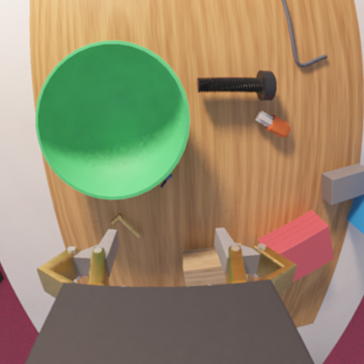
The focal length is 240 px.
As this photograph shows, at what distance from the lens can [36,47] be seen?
0.21 metres

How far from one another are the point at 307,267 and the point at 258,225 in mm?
83

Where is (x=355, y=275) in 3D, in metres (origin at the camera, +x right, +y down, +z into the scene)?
(0.309, 0.163, 0.329)

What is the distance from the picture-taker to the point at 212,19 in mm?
209

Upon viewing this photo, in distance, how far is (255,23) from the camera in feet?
0.69

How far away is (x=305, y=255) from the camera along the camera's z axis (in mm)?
252

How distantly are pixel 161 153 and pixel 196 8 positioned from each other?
0.517 ft

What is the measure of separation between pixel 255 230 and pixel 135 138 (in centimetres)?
18.1

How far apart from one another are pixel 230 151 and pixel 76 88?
0.563 ft

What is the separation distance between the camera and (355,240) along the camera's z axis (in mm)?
303

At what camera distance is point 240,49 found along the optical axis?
0.22m

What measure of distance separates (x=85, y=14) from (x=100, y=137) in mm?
140

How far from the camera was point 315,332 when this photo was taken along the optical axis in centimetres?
37.7

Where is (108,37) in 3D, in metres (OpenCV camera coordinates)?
(-0.075, -0.150, 0.212)

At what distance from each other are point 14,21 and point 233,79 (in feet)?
0.87

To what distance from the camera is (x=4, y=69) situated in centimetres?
21.3

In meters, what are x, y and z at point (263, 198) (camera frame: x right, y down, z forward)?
(0.096, 0.019, 0.274)

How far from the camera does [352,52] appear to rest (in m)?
0.22
